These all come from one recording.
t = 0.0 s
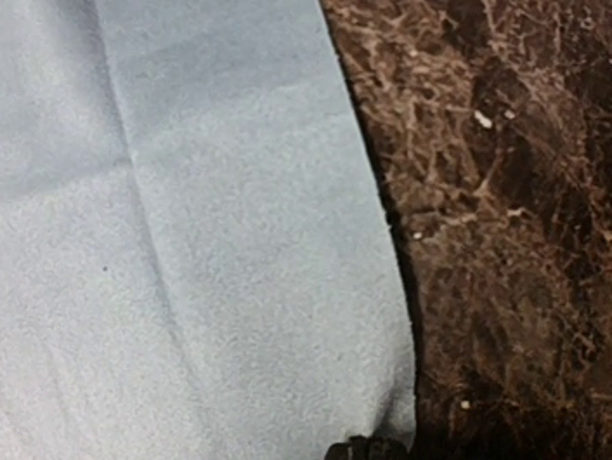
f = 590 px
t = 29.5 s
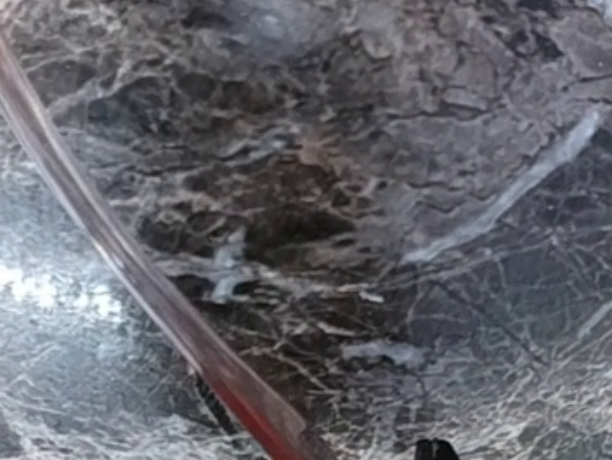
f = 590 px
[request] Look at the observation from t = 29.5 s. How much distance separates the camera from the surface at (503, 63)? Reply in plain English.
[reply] Its depth is about 85 millimeters.
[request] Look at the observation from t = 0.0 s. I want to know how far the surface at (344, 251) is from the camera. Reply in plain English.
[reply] 101 millimeters from the camera.
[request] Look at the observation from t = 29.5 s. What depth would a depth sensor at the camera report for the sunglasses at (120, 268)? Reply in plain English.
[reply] 93 millimeters from the camera.
